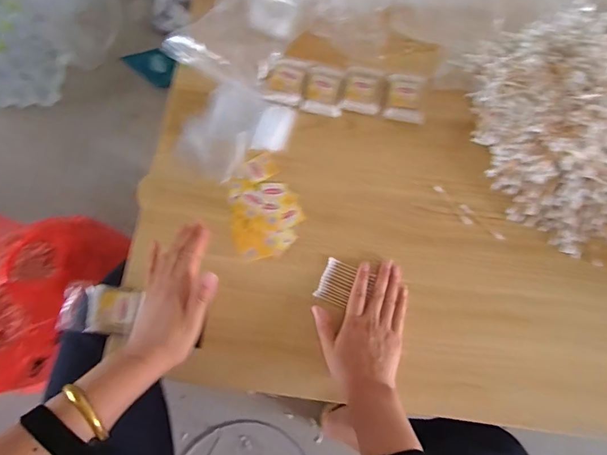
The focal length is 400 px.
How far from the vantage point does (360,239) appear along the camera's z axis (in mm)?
583

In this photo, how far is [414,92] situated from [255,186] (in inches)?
11.29

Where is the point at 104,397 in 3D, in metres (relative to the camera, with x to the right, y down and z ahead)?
(-0.190, 0.162, 0.378)

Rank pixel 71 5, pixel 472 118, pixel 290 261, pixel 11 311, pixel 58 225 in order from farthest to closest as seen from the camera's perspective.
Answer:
1. pixel 71 5
2. pixel 58 225
3. pixel 11 311
4. pixel 472 118
5. pixel 290 261

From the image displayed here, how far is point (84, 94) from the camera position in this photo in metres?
1.23

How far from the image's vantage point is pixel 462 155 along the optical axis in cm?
61.7

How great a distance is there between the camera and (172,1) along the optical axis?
1.30m

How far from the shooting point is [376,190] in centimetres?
59.4

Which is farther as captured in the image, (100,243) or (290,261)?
(100,243)

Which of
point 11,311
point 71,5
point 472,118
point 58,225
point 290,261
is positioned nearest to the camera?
point 290,261

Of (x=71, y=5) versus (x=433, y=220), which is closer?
(x=433, y=220)

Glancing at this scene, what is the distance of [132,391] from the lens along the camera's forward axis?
396 millimetres

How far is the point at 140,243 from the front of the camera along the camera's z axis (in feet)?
1.85

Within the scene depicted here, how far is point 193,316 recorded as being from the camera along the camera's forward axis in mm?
419

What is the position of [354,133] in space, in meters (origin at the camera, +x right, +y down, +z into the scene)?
(0.076, -0.144, 0.611)

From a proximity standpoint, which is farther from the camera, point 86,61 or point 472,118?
point 86,61

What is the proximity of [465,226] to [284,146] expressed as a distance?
290 mm

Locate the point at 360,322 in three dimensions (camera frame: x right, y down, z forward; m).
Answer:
(0.072, 0.122, 0.519)

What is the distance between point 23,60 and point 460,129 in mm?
1138

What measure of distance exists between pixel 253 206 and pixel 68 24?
1055 millimetres

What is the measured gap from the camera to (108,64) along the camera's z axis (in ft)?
4.06

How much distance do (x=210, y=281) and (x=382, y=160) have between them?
1.058 ft

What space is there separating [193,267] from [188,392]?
67.0 centimetres
